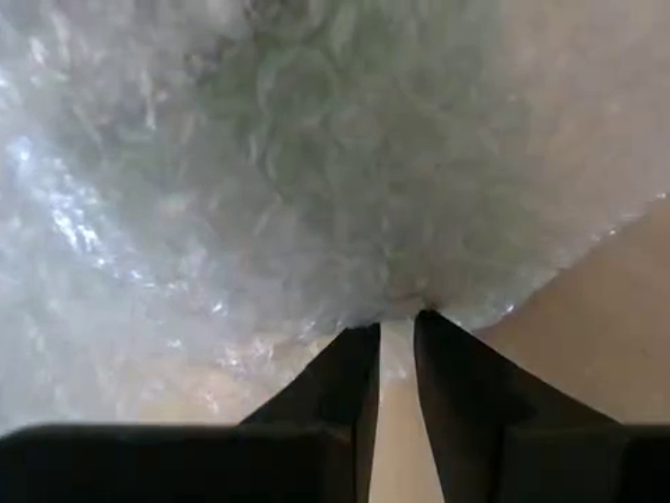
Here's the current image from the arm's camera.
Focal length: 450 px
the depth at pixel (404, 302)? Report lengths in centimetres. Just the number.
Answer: 11.3
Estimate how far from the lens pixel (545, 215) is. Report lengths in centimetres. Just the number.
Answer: 10.3
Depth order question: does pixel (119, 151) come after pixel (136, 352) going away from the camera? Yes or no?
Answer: No.
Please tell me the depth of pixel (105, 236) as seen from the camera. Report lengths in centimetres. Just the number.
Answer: 10.2
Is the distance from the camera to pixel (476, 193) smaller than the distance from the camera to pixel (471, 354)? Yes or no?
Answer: No.
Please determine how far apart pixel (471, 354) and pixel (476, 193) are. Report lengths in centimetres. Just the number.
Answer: 3.8
